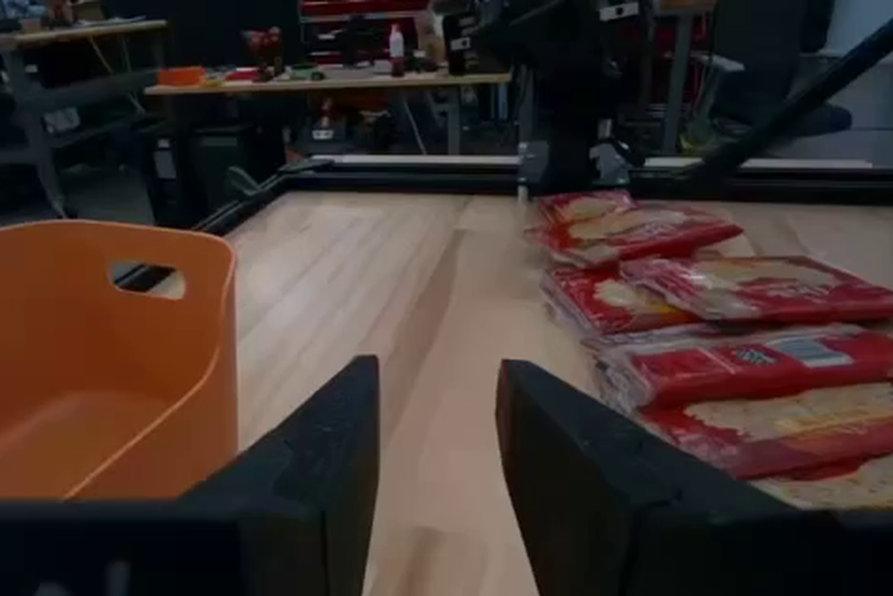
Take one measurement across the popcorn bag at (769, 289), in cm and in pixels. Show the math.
Actual size ≈ 16.3 cm
Edge pixels: (647, 289), (884, 289)
Size in pixels = 884 - 647 = 237 px
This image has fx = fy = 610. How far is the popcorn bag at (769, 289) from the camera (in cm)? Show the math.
Distance from the camera = focal length × actual size / size in pixels = 610 × 16.3 / 237 = 42.0 cm
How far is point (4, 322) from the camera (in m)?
0.37
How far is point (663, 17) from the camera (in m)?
2.88
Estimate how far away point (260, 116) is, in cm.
324.5
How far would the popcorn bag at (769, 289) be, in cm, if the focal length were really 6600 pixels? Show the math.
Distance from the camera = focal length × actual size / size in pixels = 6600 × 16.3 / 237 = 453.9 cm
